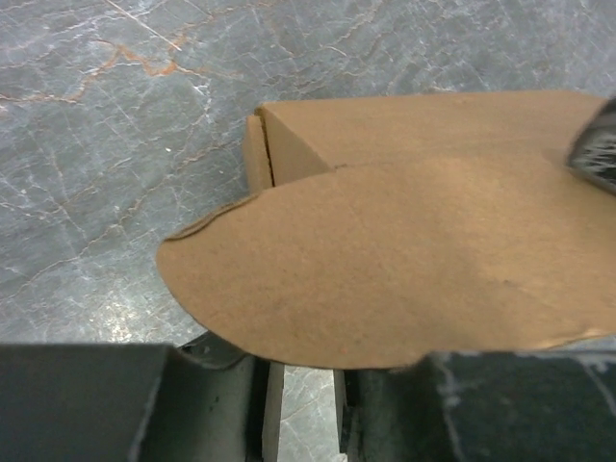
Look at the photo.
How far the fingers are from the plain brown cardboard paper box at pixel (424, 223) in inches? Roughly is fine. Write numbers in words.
three inches
